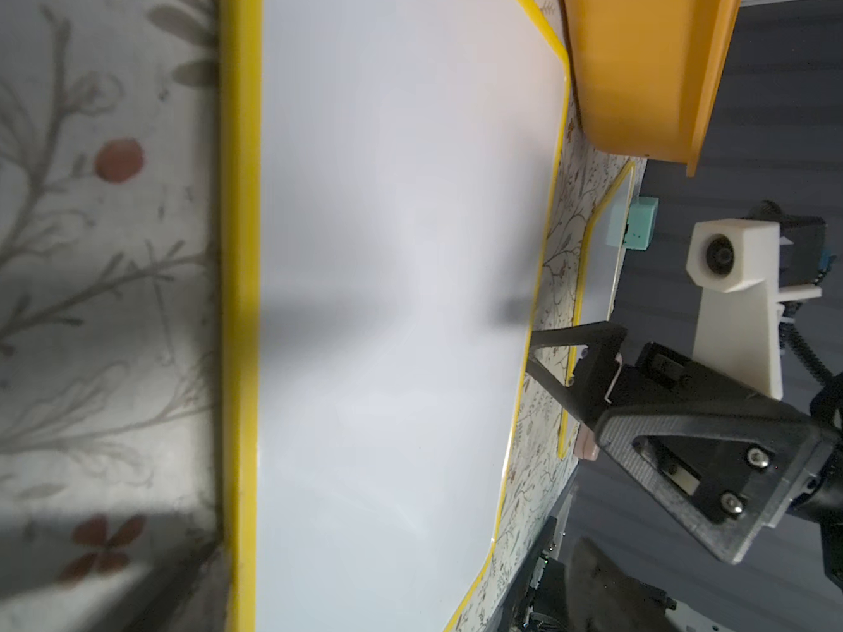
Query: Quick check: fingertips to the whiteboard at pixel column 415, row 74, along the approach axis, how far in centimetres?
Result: Estimated 7.4 centimetres.
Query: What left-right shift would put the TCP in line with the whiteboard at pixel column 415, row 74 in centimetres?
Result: Close to 0.6 centimetres to the right.
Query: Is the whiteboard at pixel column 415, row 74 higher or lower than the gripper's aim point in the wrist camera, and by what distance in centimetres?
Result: Looks like 9.2 centimetres up.
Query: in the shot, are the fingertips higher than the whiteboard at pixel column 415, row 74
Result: No.
